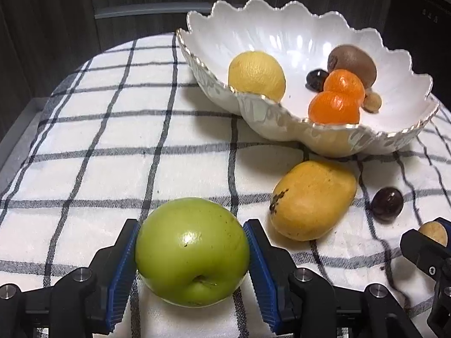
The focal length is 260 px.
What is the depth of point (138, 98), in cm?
27.3
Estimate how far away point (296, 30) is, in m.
0.33
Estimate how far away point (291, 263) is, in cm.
8.3
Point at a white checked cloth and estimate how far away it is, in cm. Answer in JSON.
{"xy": [129, 136], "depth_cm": 23.1}
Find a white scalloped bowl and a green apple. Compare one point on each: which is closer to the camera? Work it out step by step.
White scalloped bowl: pixel (300, 38), depth: about 33.1 cm
Green apple: pixel (191, 245), depth: about 9.1 cm
Compare the depths: 9.1 < 33.1
Answer: green apple
